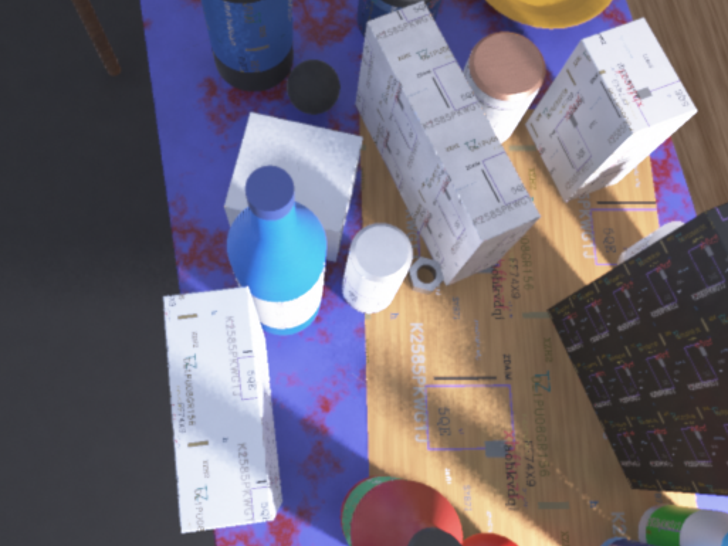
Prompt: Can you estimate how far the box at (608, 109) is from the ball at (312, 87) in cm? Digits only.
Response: 28.4

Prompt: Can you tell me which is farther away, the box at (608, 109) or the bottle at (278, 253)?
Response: box

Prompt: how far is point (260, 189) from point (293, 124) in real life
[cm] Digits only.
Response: 25.1

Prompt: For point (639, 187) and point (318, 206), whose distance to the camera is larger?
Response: point (639, 187)

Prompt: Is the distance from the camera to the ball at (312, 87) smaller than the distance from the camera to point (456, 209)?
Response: no

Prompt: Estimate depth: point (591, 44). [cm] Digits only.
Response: 63.3

